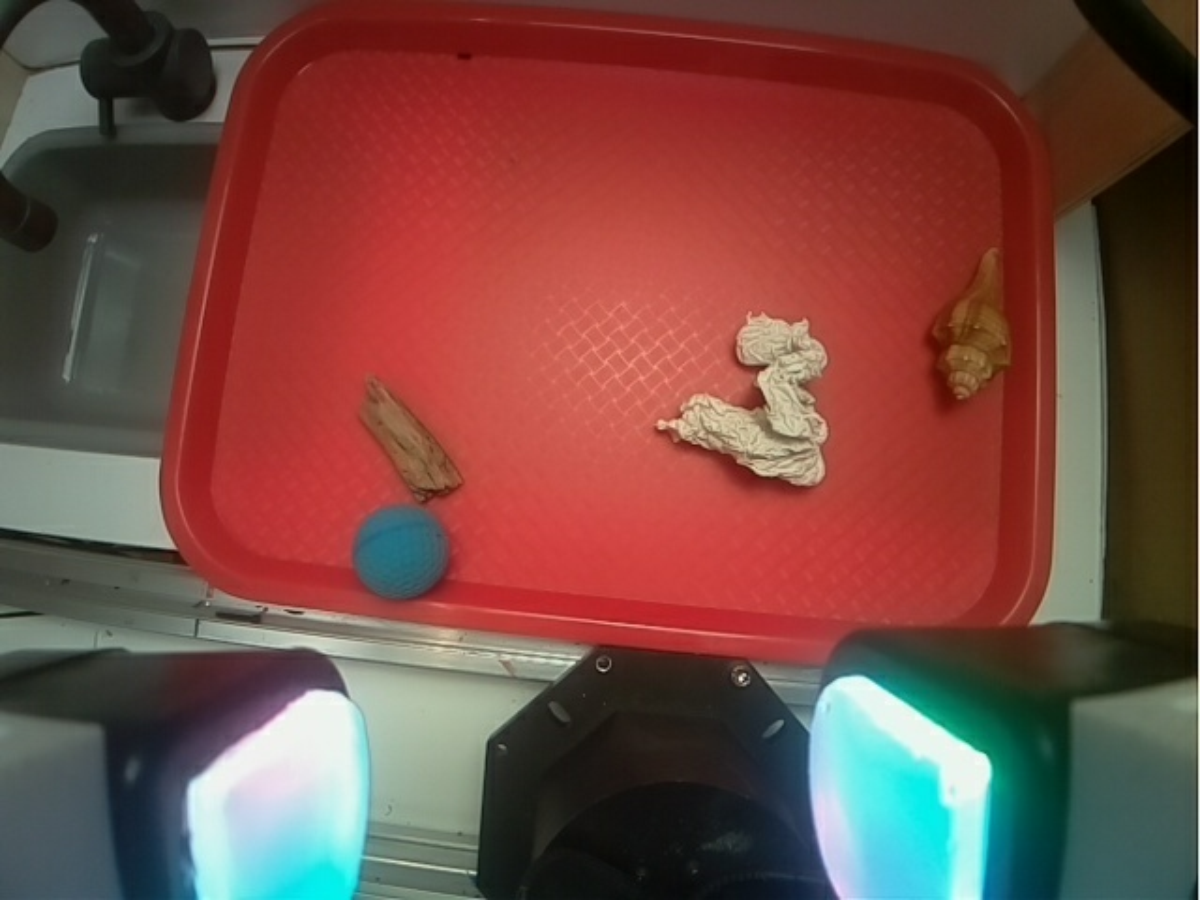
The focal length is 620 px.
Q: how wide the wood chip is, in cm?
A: Looks like 2.2cm.
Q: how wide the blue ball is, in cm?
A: Looks like 3.9cm.
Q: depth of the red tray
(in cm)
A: It's about 30.3cm away.
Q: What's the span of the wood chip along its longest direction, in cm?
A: I'd put the wood chip at 6.3cm.
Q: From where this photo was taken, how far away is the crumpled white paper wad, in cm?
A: I'd estimate 27.5cm.
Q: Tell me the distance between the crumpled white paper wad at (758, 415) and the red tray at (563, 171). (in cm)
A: 15.3cm or so.
